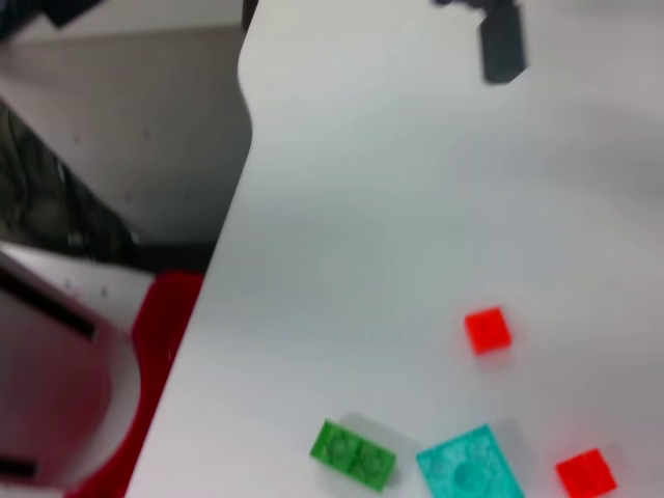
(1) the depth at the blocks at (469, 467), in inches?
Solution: 9.6 inches
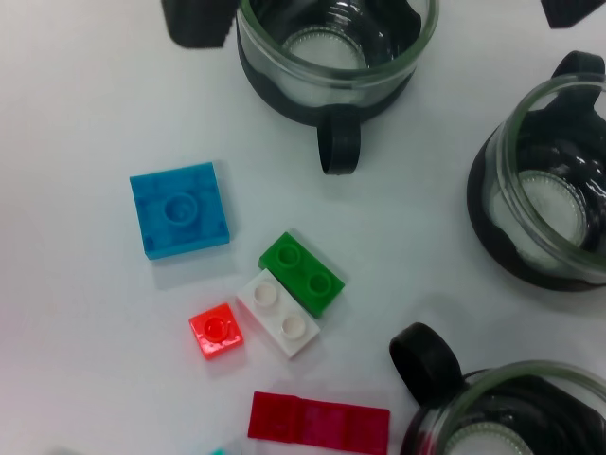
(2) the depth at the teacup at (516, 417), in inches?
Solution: 8.2 inches
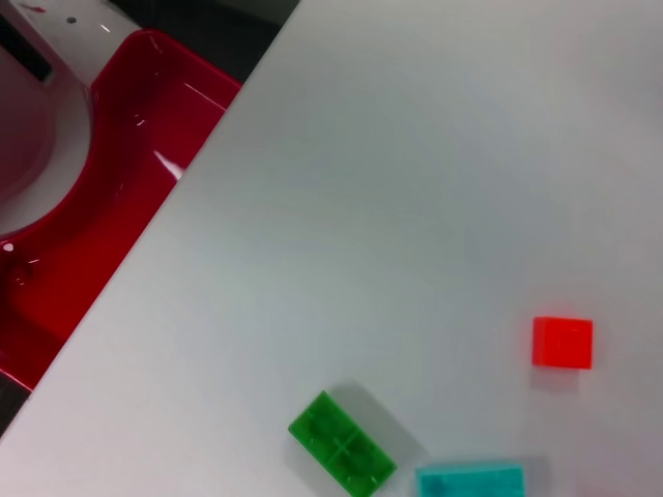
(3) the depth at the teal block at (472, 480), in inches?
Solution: 7.6 inches
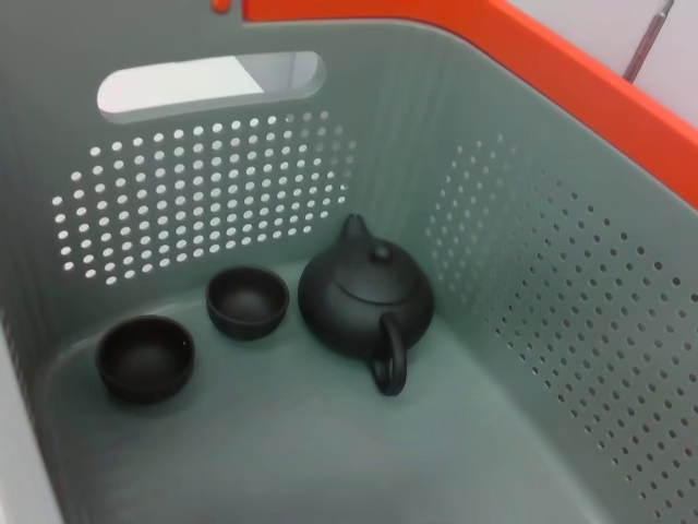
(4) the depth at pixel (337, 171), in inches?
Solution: 15.9 inches
